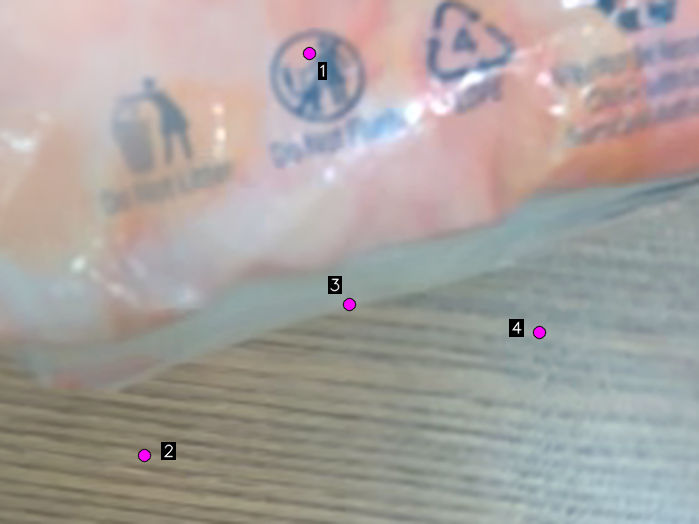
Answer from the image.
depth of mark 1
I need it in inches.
2.3
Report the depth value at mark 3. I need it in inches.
6.2
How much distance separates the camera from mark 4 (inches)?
6.5
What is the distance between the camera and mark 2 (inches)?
5.7
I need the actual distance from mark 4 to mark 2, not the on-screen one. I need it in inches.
3.1
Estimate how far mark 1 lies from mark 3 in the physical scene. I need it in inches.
4.0
